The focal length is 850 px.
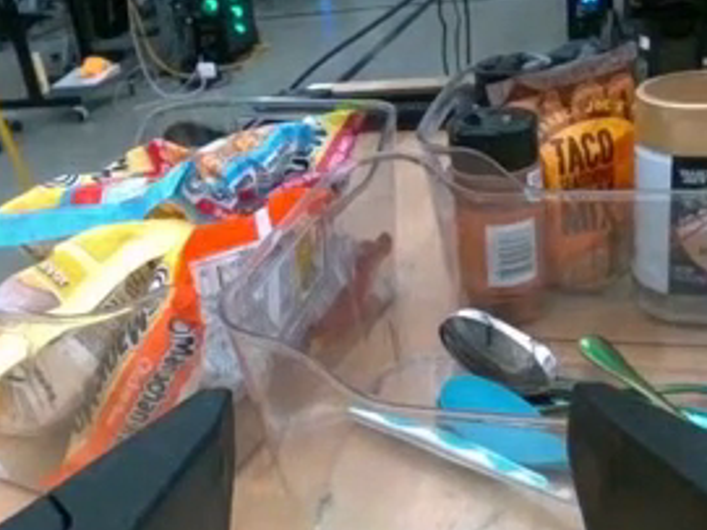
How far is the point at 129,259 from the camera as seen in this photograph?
0.332 meters

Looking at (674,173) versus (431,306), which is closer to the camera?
(674,173)

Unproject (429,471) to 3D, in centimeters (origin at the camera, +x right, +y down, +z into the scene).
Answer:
(3.1, 8.5, 34.9)

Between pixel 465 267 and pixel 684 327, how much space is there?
10.9cm

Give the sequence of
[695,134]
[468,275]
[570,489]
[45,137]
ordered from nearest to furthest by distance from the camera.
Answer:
[570,489] < [695,134] < [468,275] < [45,137]

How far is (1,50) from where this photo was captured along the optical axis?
415.4cm

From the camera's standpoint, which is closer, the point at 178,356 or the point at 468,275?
the point at 178,356

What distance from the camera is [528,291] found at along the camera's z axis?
1.414ft

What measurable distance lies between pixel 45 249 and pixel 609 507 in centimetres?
31.5

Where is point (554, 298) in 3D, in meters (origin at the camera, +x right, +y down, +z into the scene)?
(0.103, 0.017, 0.441)

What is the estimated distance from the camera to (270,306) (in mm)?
353

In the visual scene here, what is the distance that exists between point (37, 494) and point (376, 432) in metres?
0.154

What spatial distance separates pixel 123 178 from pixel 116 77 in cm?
407.4

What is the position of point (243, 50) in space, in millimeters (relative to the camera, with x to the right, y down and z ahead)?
(-610, -1185, 4658)

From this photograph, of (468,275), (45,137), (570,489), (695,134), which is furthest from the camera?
(45,137)

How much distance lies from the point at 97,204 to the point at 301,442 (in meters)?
0.137

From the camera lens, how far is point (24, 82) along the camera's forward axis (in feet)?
13.190

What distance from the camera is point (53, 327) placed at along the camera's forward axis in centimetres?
31.6

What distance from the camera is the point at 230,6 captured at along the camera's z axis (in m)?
4.596

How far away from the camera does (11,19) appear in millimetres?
3796

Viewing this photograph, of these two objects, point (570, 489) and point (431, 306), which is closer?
point (570, 489)

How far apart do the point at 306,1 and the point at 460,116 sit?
17.341ft

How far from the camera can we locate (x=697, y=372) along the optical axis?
388 millimetres
